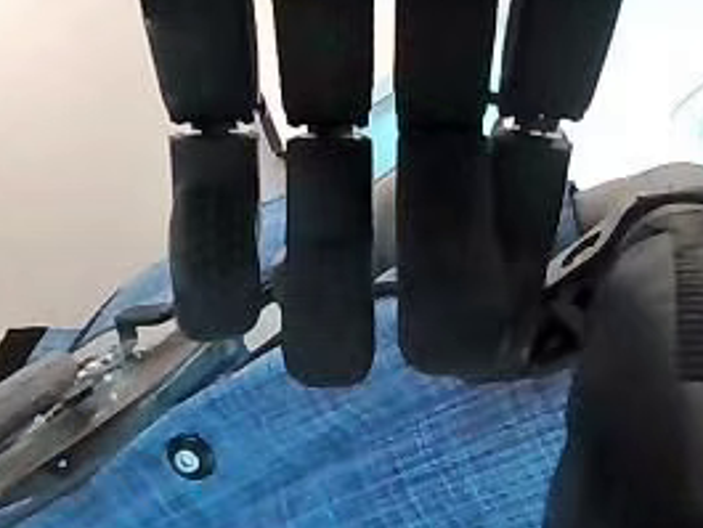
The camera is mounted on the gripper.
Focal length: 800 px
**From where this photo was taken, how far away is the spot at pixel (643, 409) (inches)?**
Somewhere near 3.2 inches.

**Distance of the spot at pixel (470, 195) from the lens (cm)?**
The spot at pixel (470, 195) sits about 11.8 centimetres away.

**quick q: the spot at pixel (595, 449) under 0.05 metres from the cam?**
no

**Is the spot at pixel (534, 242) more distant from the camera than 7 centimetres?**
yes

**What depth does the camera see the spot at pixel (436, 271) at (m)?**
Roughly 0.119 metres from the viewpoint.

